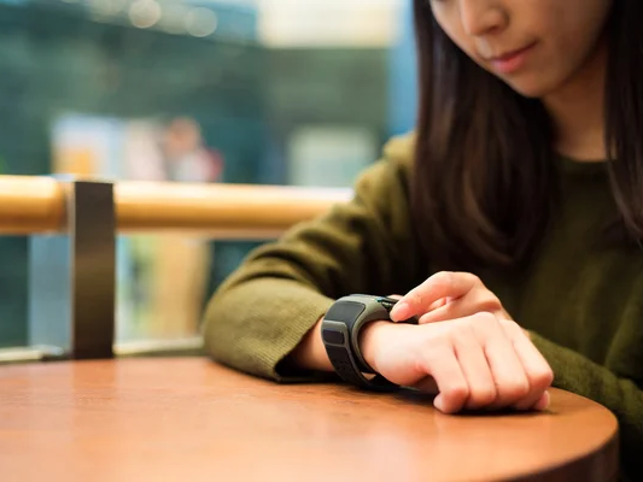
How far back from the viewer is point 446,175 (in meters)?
1.12

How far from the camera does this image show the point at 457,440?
55 centimetres

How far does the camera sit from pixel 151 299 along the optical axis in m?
2.48

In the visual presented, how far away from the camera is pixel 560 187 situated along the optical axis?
1.07 metres

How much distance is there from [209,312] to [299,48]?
358 centimetres

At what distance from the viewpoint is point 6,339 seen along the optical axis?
2068mm

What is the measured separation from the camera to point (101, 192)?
107 cm

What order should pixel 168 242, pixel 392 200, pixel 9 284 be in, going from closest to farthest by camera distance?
pixel 392 200 < pixel 9 284 < pixel 168 242

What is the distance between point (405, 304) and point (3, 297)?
62.6 inches

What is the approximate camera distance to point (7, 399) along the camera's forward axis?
0.70 meters

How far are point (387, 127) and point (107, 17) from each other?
155 cm

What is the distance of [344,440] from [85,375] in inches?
15.4

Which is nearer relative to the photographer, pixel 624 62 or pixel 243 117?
pixel 624 62

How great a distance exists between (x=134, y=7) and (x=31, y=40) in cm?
57

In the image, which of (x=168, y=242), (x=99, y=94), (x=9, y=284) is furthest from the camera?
(x=99, y=94)

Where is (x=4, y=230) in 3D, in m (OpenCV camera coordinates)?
(-0.38, -0.01, 1.02)

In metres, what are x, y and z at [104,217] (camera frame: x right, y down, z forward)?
(-0.27, -0.03, 1.07)

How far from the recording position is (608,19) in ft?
3.21

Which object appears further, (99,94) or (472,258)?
(99,94)

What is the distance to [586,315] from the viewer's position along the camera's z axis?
38.5 inches

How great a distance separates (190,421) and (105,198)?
1.74 feet

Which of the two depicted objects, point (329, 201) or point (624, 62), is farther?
point (329, 201)

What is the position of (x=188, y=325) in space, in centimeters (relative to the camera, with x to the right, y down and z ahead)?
(-41, 26, 264)
